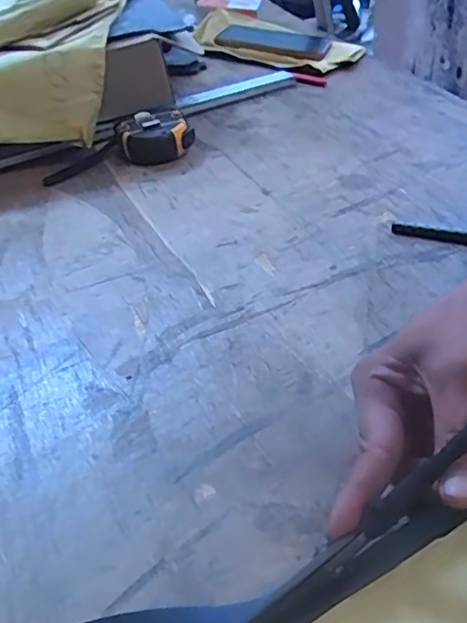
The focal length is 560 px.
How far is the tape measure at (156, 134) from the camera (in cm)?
61.0
